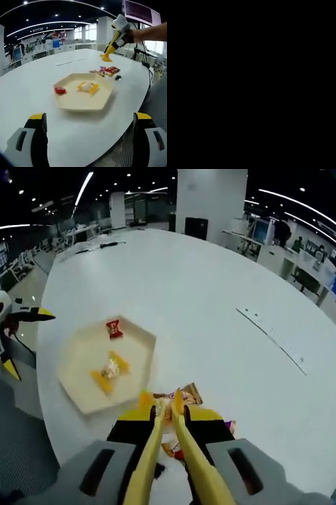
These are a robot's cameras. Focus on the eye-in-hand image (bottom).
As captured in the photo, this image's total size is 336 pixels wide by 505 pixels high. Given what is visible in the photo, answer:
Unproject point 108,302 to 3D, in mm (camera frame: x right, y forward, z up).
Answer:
(-181, 420, 104)

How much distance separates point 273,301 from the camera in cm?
46.4

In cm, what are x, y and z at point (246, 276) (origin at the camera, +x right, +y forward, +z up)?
(36.5, 58.0, 28.2)

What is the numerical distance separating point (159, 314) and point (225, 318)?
0.179 m

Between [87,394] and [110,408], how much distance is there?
5.4 cm

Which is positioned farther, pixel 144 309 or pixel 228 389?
pixel 144 309

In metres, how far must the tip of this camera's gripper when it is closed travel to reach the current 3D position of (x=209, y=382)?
0.155

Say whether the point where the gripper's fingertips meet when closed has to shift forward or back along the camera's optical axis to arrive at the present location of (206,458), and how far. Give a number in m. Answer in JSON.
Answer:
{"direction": "back", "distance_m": 0.080}

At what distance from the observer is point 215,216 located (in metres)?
1.884

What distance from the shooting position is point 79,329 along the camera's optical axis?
30.3cm

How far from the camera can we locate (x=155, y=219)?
456.7cm

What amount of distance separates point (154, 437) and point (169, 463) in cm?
17.6

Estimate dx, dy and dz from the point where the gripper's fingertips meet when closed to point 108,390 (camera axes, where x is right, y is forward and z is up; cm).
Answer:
(-11.9, 10.8, -3.6)

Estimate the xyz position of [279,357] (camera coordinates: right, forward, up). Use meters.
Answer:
(0.286, 0.298, -0.050)

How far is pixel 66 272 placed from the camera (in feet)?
2.060

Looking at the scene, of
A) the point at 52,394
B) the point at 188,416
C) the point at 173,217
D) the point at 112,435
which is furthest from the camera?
the point at 173,217

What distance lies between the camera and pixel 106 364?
0.917ft

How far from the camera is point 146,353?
295 mm

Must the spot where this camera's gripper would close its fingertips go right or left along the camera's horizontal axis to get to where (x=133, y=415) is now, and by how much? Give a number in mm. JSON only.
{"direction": "left", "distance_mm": 37}

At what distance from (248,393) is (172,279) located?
0.441m

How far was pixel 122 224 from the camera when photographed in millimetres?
4476

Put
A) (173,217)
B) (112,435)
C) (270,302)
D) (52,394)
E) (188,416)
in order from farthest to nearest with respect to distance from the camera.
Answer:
(173,217) → (270,302) → (52,394) → (188,416) → (112,435)

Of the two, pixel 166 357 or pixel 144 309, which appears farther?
pixel 144 309

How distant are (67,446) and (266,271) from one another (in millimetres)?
1102

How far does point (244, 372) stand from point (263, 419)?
11.0 cm

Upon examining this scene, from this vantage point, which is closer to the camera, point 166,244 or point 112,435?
point 112,435

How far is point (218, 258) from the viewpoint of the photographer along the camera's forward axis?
2.329ft
